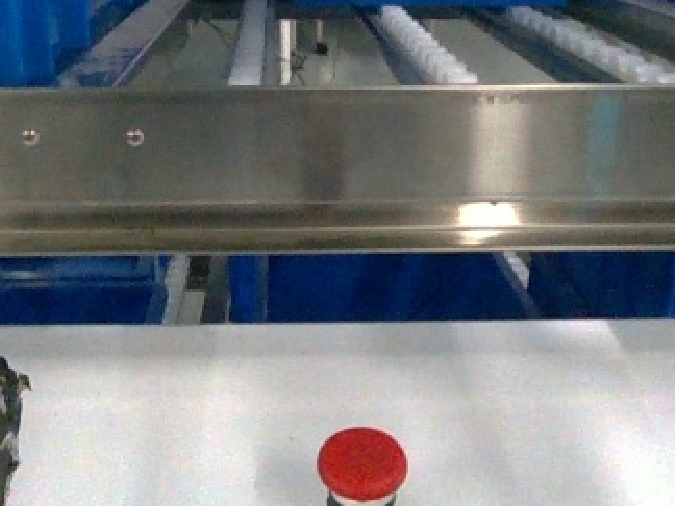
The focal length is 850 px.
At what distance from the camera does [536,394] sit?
51.4 cm

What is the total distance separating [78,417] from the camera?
482 mm

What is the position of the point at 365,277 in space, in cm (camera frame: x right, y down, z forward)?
(3.9, 3.3, 121.6)

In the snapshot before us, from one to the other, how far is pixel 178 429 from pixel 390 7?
58.7 centimetres

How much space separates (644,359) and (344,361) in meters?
0.188

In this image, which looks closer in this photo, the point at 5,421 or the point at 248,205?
the point at 5,421

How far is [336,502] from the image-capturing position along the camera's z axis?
0.370 meters

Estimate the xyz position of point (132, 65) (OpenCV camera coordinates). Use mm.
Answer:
(-126, -116, 506)

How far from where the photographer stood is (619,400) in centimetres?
51.2

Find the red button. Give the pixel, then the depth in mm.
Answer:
[361, 502], 359 mm

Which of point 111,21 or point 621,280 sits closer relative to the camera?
point 111,21

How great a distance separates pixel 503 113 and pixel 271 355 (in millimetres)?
206

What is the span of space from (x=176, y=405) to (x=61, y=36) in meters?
0.229

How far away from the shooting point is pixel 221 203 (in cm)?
46.6

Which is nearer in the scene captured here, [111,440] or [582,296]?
[111,440]

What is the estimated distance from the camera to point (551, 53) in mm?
793

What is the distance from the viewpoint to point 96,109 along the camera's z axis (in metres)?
0.436

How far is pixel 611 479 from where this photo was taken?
1.510 ft
